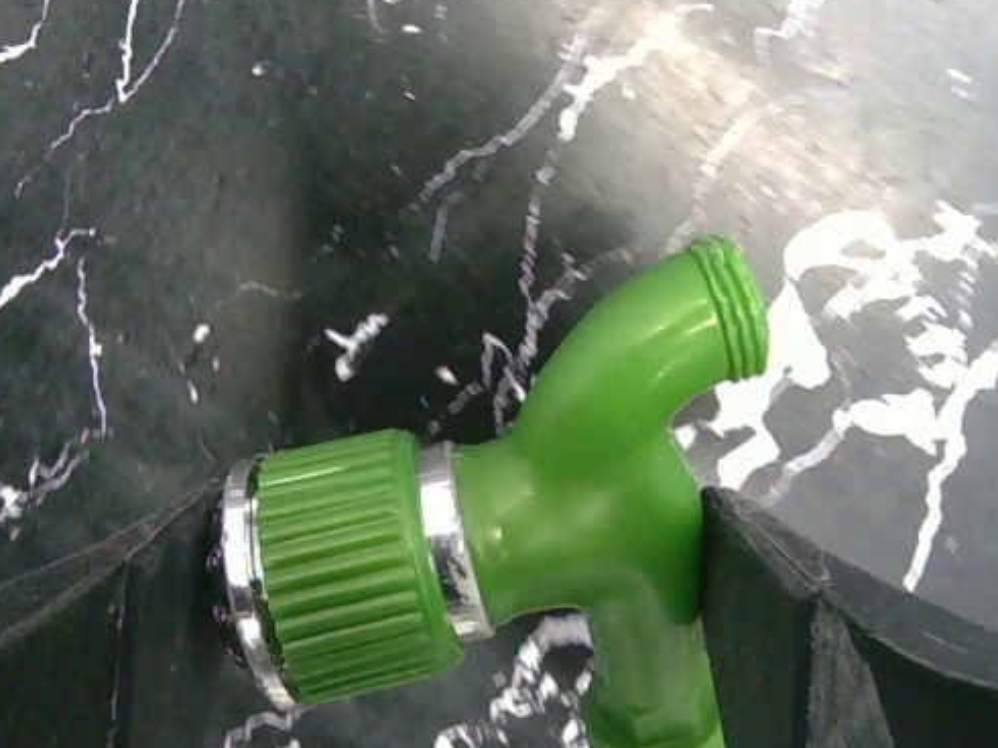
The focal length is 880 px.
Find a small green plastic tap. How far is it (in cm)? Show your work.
Position in the image: (395, 541)
Endpoints: (235, 470), (702, 520)
Apparent size = √((702 − 235)² + (520 − 470)²) = 470 px
Actual size ≈ 6.9 cm
Distance = focal length × actual size ÷ apparent size = 880 × 6.9 ÷ 470 = 12.9 cm
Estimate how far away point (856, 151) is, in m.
0.165
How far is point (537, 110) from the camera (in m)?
0.164
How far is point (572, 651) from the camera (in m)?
0.202
